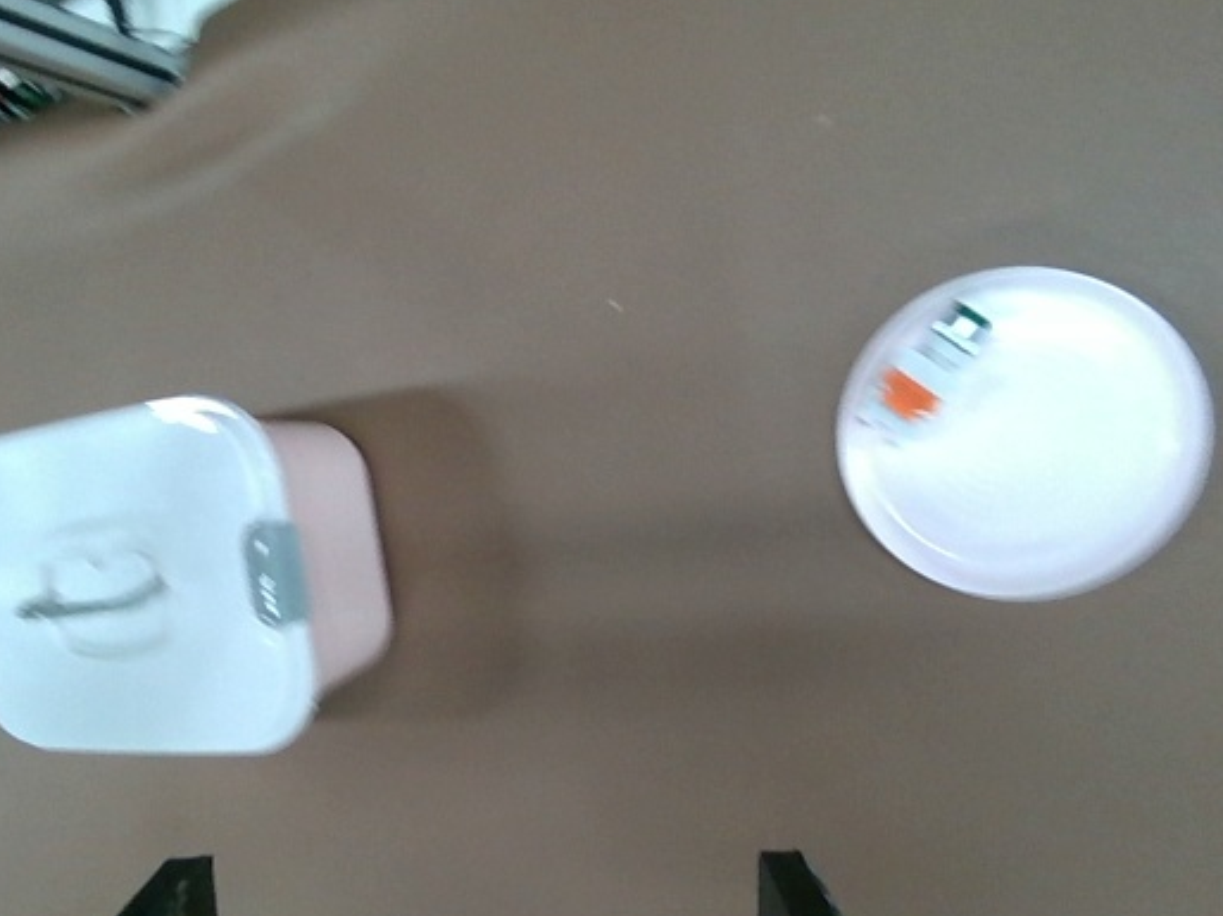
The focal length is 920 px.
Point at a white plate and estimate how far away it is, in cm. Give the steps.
Pixel: (1057, 467)
Edges: (1025, 267), (1025, 598)
Size in pixels = 598 - 267 = 331 px
Physical size: about 18.6 cm
Depth = focal length * physical size / size in pixels = 920 * 18.6 / 331 = 51.7 cm
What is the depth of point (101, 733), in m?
0.667
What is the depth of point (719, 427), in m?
0.601
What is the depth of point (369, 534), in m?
0.703
